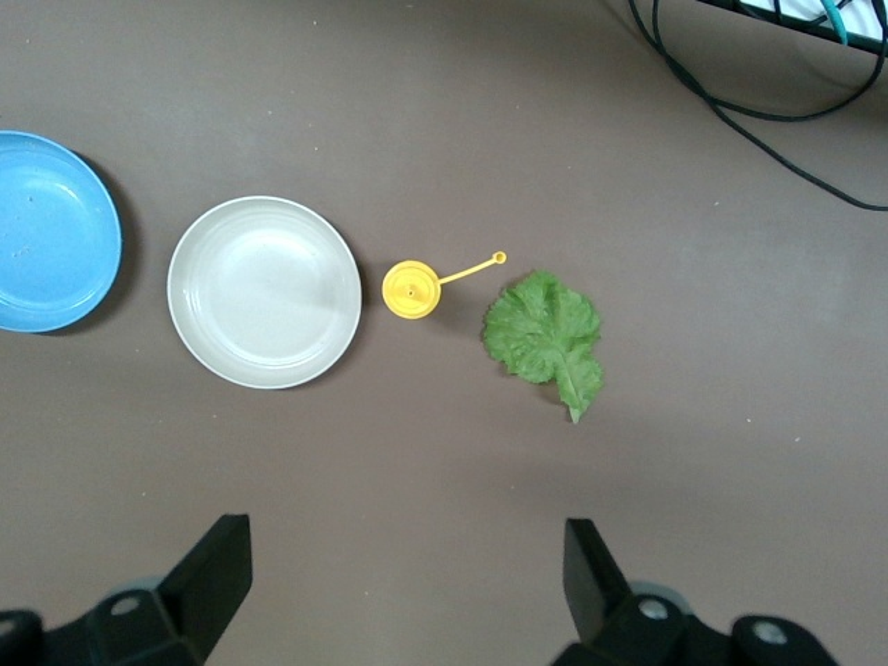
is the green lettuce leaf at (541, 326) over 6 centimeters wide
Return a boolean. true
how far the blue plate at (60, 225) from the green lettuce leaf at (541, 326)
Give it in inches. 20.2 inches
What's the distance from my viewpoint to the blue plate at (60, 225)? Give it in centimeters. 54.9 centimeters
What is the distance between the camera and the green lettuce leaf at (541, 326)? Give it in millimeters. 579 millimeters
